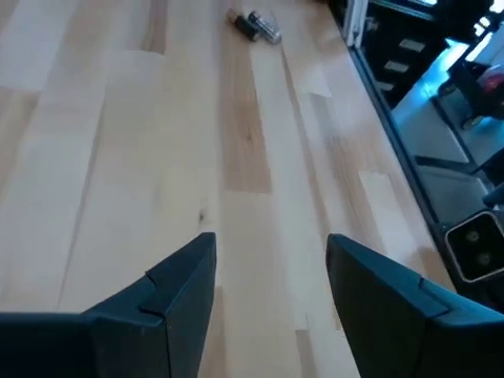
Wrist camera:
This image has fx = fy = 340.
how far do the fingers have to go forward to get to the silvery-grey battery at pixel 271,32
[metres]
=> 0.331
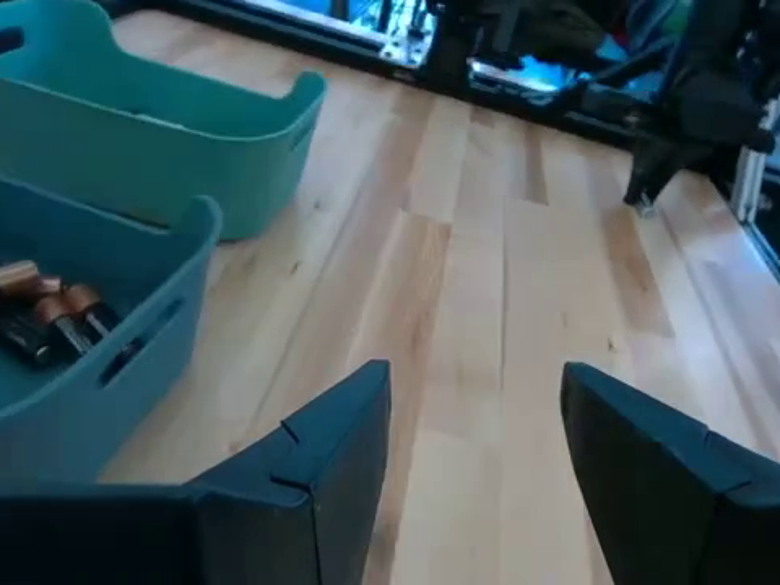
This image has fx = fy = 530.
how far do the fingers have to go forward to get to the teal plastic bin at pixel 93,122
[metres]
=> 0.192
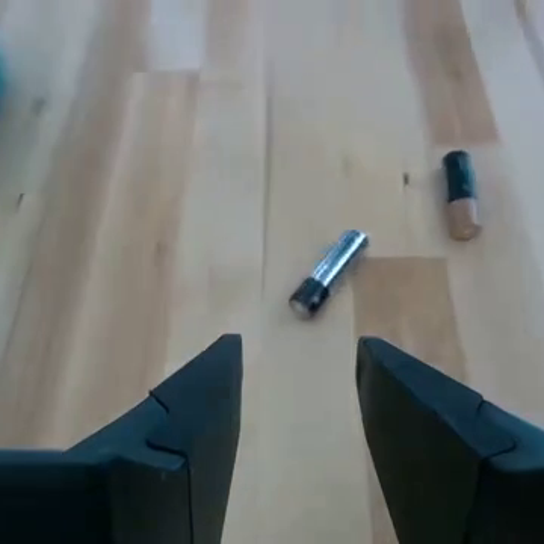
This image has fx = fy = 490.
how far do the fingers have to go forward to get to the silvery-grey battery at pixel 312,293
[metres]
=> 0.109
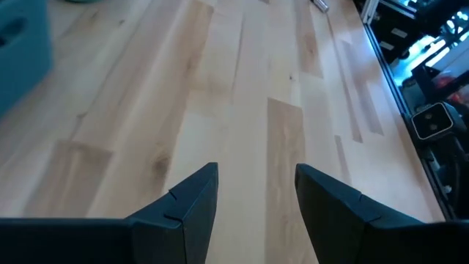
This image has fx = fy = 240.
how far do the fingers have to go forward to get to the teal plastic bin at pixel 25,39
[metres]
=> 0.067
